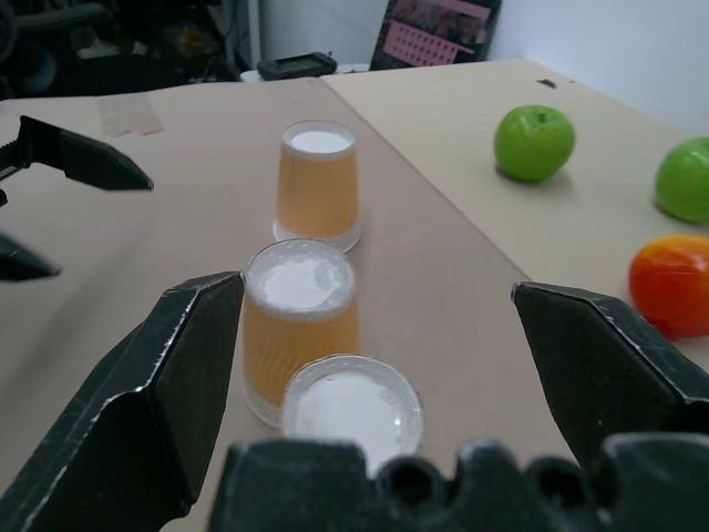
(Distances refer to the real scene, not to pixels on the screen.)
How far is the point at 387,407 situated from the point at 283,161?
0.205 metres

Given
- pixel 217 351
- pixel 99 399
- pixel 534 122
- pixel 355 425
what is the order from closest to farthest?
pixel 99 399 → pixel 217 351 → pixel 355 425 → pixel 534 122

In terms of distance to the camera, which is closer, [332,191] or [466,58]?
[332,191]

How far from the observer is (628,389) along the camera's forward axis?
0.215 feet

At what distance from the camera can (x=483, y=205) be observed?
42.0 cm

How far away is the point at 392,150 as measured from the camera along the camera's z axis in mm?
495

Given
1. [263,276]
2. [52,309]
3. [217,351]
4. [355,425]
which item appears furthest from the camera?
[52,309]

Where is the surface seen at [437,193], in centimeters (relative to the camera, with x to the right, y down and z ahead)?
(8.9, -7.0, 43.1)

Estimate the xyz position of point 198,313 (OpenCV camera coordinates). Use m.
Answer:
(-0.025, 0.008, 0.073)

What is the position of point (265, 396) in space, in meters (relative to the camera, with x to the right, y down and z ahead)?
(-0.042, 0.068, 0.225)

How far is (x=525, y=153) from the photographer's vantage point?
0.427 meters

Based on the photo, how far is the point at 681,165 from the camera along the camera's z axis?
406 mm

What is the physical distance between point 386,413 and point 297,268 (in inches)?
3.24

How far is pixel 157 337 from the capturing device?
65mm

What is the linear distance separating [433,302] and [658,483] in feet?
0.882

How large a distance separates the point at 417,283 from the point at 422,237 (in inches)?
2.28

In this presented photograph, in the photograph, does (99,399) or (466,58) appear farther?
(466,58)

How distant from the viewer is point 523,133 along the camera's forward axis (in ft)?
1.396

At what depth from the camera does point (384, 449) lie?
147 millimetres

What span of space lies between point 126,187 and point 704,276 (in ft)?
1.164

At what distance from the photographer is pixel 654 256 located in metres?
0.287

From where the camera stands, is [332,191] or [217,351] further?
[332,191]

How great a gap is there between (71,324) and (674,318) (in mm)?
391
